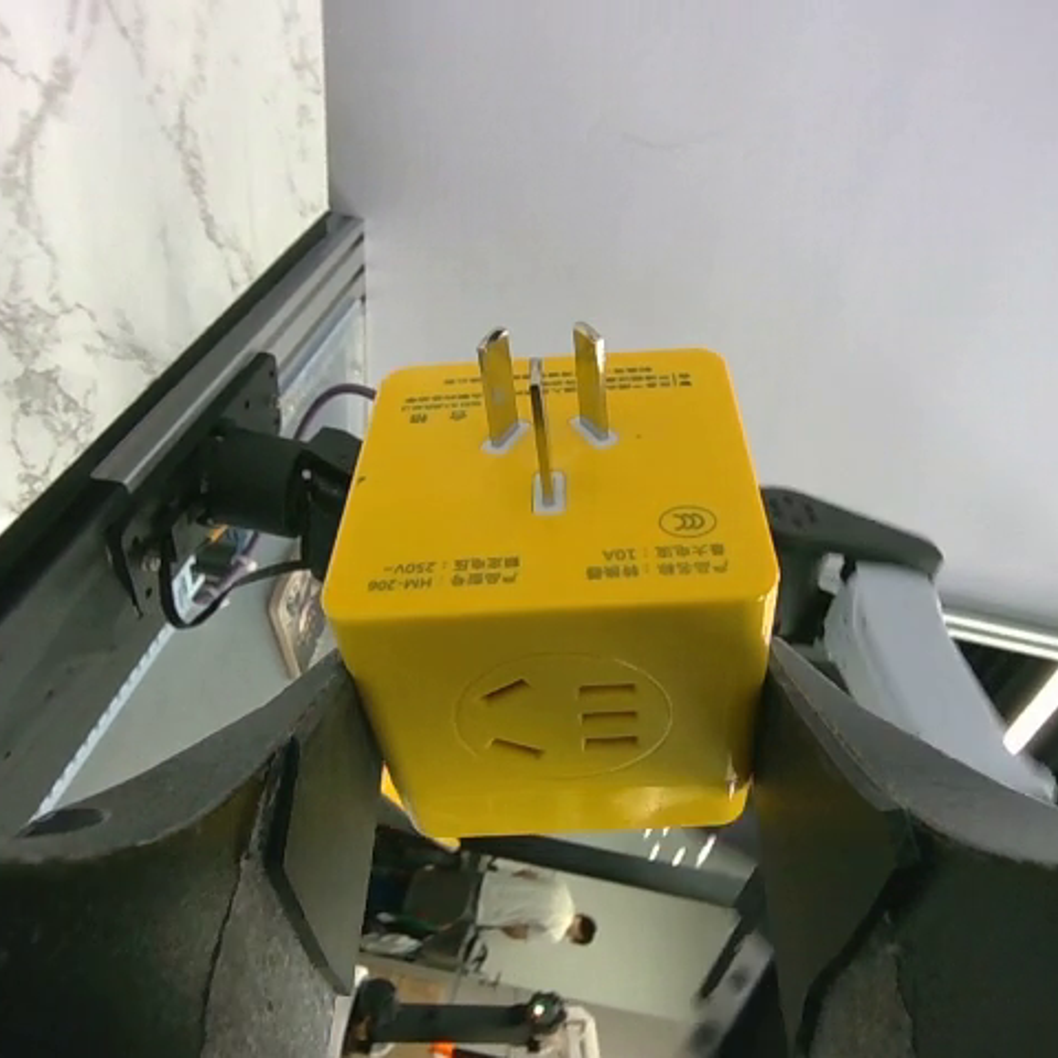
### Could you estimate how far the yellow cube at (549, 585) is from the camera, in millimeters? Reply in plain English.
109 mm.

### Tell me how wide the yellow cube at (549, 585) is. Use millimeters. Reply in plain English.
Probably around 58 mm.

